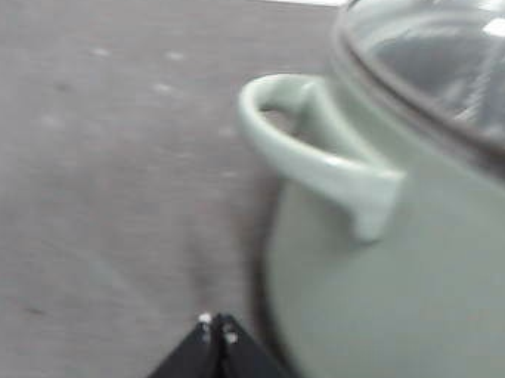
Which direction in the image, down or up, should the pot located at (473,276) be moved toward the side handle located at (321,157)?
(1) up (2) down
(1)
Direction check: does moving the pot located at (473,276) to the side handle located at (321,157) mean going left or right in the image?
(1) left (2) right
(1)
